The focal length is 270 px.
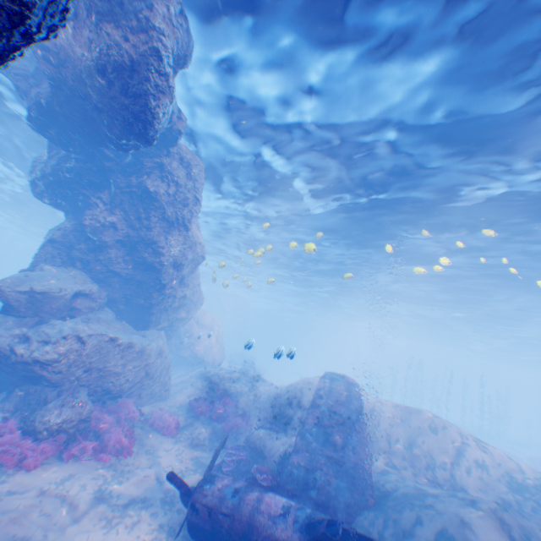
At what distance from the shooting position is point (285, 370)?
60594 millimetres

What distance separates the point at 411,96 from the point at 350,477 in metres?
11.8

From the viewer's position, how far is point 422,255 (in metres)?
18.7

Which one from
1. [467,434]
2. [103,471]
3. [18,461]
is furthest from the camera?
[467,434]

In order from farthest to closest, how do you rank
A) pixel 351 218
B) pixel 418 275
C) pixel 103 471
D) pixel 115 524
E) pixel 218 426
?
pixel 418 275 → pixel 351 218 → pixel 218 426 → pixel 103 471 → pixel 115 524

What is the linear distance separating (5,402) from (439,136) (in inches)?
699

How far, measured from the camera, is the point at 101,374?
35.5 ft

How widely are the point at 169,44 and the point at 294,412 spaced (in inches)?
582

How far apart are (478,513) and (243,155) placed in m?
14.4

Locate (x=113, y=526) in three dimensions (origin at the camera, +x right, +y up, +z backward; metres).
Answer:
(-3.84, -6.26, -6.62)

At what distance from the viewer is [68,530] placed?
20.1 feet

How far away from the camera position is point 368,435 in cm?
1120

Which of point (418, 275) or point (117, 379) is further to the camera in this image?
point (418, 275)

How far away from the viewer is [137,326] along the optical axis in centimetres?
1512

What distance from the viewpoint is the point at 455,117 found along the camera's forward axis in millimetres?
8789

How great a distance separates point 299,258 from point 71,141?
1861 cm

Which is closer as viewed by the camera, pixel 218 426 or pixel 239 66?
pixel 239 66

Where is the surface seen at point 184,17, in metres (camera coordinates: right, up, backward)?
(-2.47, 7.28, -7.78)

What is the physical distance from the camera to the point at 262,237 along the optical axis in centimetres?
2266

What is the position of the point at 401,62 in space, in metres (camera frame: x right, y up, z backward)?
(3.69, 5.87, -7.65)

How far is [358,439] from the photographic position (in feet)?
30.1

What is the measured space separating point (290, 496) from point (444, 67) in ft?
41.8

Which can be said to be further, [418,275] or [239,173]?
[418,275]
